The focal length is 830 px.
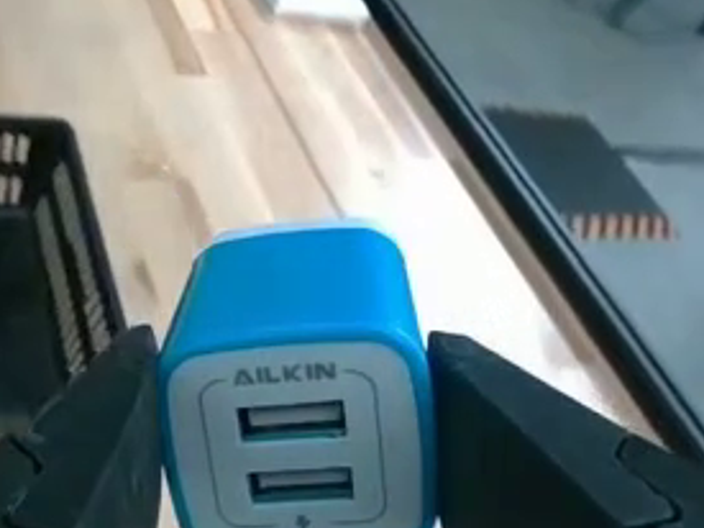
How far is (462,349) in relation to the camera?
10.1 centimetres

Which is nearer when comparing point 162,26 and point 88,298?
point 88,298

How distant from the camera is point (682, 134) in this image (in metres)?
2.814

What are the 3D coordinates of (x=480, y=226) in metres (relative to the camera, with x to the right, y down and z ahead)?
(0.082, -0.025, 0.568)

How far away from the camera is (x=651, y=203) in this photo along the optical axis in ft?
8.089

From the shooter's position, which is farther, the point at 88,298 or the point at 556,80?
the point at 556,80

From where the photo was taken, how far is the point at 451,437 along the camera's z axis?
9.4 cm

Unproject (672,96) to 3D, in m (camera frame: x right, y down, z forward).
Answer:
(1.071, -0.575, 2.990)

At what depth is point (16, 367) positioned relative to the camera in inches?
13.57

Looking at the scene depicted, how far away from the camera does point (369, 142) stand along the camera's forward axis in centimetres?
57.7

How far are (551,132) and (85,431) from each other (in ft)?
8.284

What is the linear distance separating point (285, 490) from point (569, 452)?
0.119ft

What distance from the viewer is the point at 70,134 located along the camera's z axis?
14.76 inches

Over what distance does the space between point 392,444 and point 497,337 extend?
0.412 m

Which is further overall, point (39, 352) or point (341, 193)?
point (341, 193)

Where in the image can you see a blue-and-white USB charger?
(295, 416)

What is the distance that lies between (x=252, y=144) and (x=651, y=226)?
80.87 inches

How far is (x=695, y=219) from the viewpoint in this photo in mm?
2557
